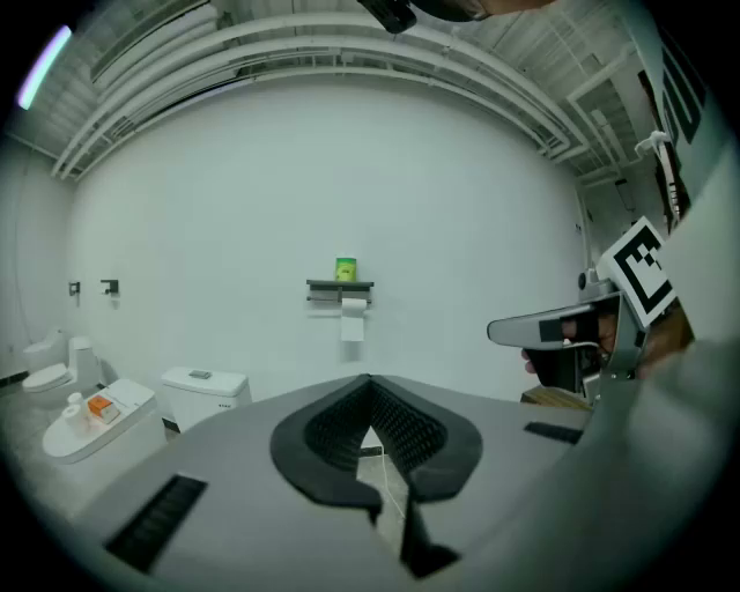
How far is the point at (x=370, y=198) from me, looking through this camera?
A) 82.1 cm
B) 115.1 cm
A) 82.1 cm
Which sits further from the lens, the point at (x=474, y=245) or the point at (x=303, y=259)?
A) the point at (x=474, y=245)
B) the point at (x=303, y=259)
A) the point at (x=474, y=245)
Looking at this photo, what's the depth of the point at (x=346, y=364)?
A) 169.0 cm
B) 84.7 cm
B) 84.7 cm
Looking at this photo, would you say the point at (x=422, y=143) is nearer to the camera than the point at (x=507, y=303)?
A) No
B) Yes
B) Yes
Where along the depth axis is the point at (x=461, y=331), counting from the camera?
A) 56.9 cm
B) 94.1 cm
B) 94.1 cm
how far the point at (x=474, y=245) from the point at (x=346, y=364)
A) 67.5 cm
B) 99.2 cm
B) 99.2 cm
